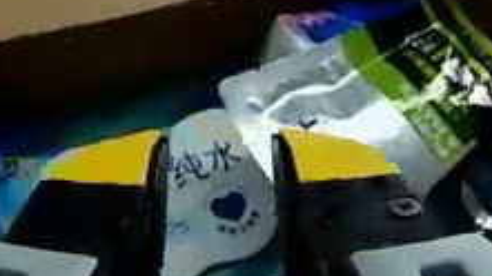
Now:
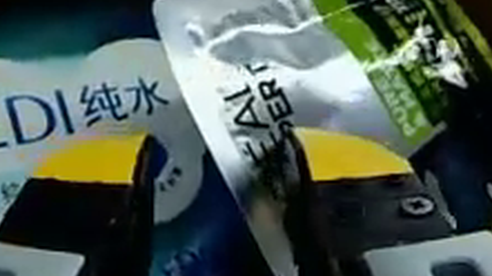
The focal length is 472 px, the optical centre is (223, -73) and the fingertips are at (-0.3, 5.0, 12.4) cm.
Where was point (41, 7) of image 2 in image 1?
[122, 98]
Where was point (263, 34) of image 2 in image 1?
[310, 95]
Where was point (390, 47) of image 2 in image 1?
[420, 86]
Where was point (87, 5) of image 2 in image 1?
[161, 89]
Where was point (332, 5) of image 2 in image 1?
[366, 58]
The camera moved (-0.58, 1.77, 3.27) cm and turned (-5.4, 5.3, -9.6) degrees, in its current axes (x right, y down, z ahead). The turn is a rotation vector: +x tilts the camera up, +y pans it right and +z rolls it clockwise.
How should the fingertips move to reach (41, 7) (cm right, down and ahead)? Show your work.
Match in image 1: (122, 98)
Lens distortion: too large to triangulate
Depth ≈ 16.7 cm
Right of the camera ≈ -6.9 cm
Down from the camera ≈ 3.0 cm
Offset = (right, down, depth) - fingertips = (-6.9, 3.0, 16.7) - (-0.3, 5.0, 12.4) = (-6.6, -2.0, 4.3) cm
Between the fingers? no
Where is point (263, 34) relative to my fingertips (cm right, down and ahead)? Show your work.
Match in image 1: (310, 95)
Lens distortion: large, but it mostly cancels out here
Corrected for the turn = (310, 95) rotated by (5.4, -5.3, 9.6) degrees = (239, 53)
Parallax in x = 239 - 263 = -24 px
Pixels from centre = 239 - 223 = 16 px
Depth = (focal length * move right - pixels from centre * move ahead) / parallax = (472 * (-0.58) - 16 * 3.27) / (-24) = (-273.76 - 52.32) / (-24) = -326.08 / (-24) = 13.6 cm
Right of the camera = (x - centre x) * depth / focal length = (263 - 223) * 13.6 / 472 = 1.2 cm
Down from the camera = (y - centre y) * depth / focal length = (34 - (-73)) * 13.6 / 472 = 3.1 cm
Offset = (right, down, depth) - fingertips = (1.2, 3.1, 13.6) - (-0.3, 5.0, 12.4) = (1.5, -1.9, 1.2) cm
Between the fingers? no
